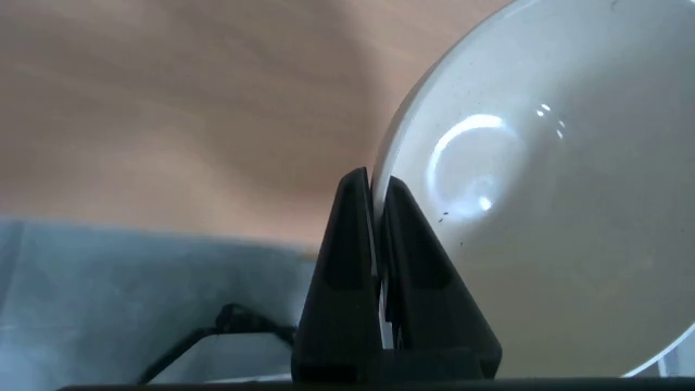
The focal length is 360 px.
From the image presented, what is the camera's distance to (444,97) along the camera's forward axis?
0.440ft

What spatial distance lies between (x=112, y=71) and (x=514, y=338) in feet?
0.691

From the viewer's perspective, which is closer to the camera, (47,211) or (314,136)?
(47,211)

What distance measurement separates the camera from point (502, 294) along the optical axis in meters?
0.159

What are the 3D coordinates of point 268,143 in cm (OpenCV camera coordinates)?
(-4.2, -3.0, 19.1)

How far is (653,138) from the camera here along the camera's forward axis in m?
0.143

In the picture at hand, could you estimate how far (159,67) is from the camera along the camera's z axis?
16.7 cm

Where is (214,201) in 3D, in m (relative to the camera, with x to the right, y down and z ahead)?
(-0.064, 0.001, 0.171)

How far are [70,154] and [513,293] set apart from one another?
200 mm

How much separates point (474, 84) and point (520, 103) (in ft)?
0.100

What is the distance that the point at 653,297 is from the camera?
14.1cm

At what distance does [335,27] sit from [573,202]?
6.74 inches

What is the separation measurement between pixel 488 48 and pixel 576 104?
57 millimetres

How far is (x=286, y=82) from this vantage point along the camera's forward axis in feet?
0.661

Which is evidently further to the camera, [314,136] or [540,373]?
[314,136]

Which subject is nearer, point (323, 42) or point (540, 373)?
point (540, 373)

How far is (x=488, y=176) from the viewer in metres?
0.165

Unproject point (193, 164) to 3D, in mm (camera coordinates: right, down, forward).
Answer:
(-73, -16, 169)

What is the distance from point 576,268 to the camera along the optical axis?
0.159 m

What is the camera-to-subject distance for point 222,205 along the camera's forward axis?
6.80 inches

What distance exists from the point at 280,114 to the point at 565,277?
0.538 ft
